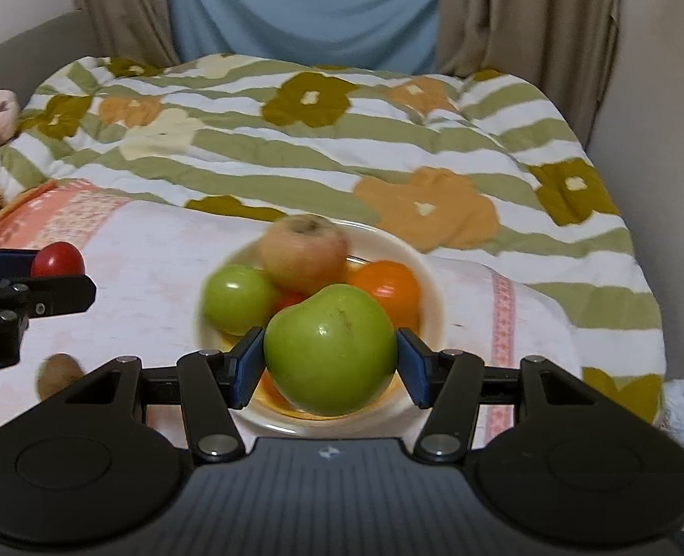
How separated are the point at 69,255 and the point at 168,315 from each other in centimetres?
17.3

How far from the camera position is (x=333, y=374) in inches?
4.58

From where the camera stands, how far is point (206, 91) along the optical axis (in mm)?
1023

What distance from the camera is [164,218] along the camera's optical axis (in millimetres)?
403

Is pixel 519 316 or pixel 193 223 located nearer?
pixel 519 316

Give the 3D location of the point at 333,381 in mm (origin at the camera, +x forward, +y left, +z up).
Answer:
(117, 2, -33)

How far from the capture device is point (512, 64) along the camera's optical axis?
0.96 meters

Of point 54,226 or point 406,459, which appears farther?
point 54,226

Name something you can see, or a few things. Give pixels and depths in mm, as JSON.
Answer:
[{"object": "orange", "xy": [386, 287], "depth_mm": 272}, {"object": "large green apple", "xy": [330, 349], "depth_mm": 117}, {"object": "kiwi", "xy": [60, 373], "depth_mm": 221}, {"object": "pinkish apple", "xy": [303, 253], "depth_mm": 281}, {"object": "white cloth", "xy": [160, 258], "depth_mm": 361}, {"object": "pale bowl", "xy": [434, 283], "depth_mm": 300}]

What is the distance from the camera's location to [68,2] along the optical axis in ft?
3.30

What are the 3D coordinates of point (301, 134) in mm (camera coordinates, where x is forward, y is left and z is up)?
(836, 93, 335)

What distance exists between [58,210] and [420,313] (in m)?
0.49

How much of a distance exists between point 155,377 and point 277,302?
0.653 feet

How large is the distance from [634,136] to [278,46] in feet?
4.45

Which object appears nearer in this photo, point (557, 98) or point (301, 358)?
point (301, 358)

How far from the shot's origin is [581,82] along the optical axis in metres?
0.99

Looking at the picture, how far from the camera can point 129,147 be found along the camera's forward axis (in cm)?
84.5

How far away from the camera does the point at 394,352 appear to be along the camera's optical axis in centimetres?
12.8
